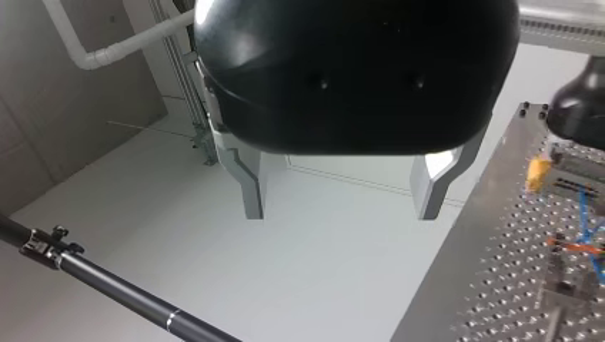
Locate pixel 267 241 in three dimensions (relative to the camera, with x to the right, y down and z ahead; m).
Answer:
(-0.146, 0.230, 1.637)

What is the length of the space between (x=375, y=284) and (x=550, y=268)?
3.688 feet

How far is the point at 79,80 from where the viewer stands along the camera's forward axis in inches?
88.24

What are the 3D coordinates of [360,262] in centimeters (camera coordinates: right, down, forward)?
(18.4, 28.0, 147.3)

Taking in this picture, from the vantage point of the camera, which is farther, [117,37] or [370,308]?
[117,37]

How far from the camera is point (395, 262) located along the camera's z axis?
1.447 metres

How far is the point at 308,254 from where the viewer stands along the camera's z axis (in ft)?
5.070

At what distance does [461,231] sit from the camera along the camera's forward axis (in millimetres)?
540

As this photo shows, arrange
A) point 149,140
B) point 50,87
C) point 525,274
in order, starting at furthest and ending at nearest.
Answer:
point 149,140
point 50,87
point 525,274

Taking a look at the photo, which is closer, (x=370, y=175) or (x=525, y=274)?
(x=525, y=274)

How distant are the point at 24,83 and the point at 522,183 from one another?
7.222ft

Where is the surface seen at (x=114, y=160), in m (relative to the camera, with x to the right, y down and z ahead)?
(-1.049, -0.112, 2.387)

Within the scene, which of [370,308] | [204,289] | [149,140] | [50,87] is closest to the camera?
[370,308]

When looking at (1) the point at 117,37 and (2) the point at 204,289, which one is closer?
(2) the point at 204,289

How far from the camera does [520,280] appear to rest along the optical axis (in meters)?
0.468

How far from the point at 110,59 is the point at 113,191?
74.1 centimetres

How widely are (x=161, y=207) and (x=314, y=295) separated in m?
0.898

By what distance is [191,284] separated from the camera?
1.521 m

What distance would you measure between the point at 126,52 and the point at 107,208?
0.747 meters

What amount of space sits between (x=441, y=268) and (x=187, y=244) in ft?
4.463

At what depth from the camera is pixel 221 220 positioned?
5.859ft

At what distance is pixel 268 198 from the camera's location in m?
1.849

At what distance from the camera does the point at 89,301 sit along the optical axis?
1.540 meters
